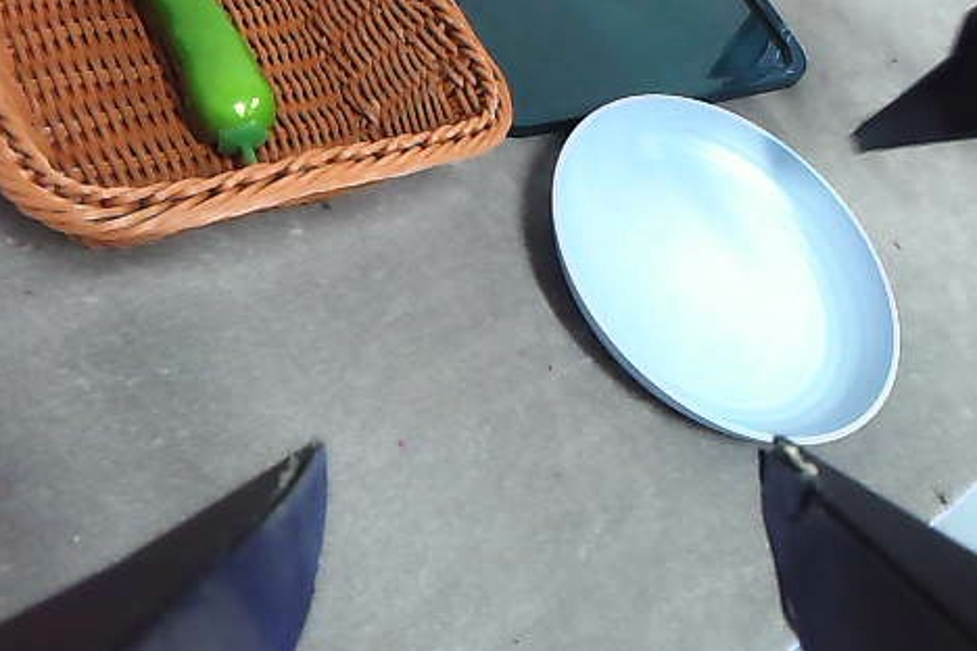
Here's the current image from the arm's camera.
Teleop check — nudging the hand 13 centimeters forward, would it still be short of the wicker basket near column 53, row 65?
yep

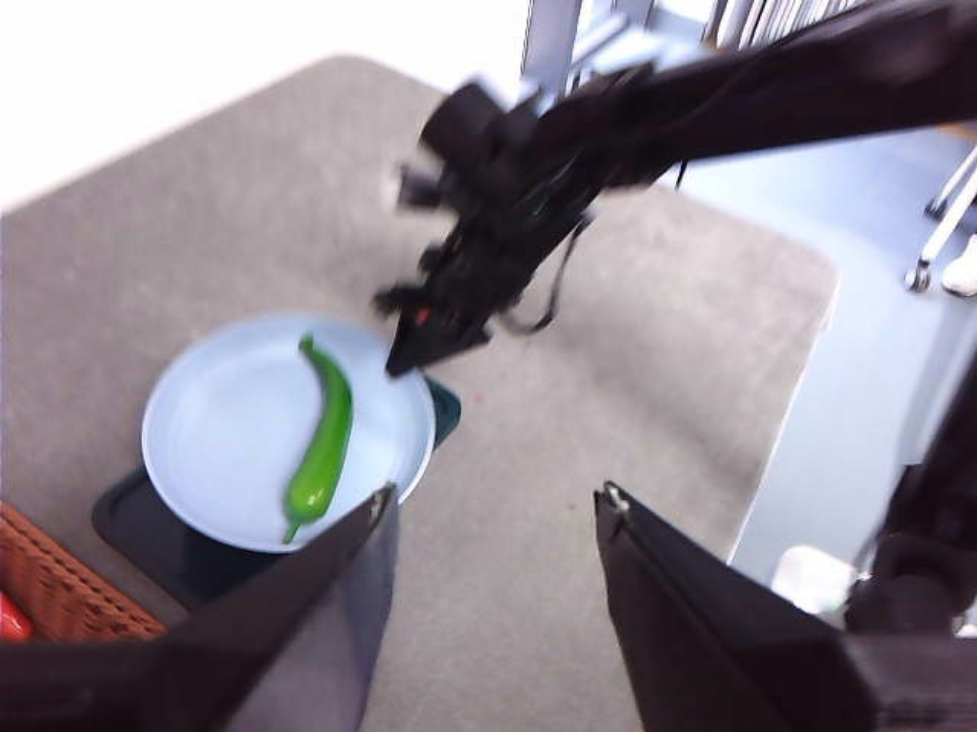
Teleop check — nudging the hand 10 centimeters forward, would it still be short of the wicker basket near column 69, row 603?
yep

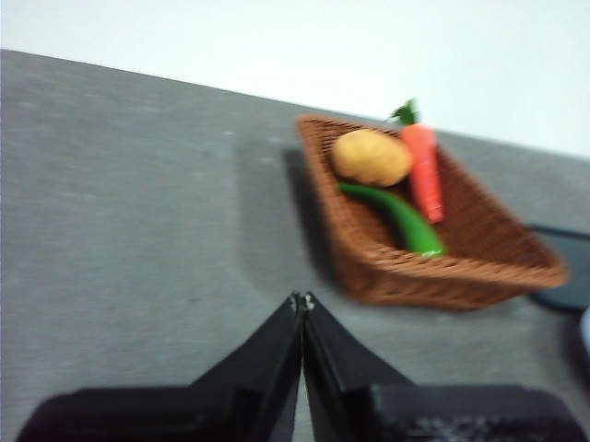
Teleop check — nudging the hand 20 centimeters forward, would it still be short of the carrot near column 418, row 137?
yep

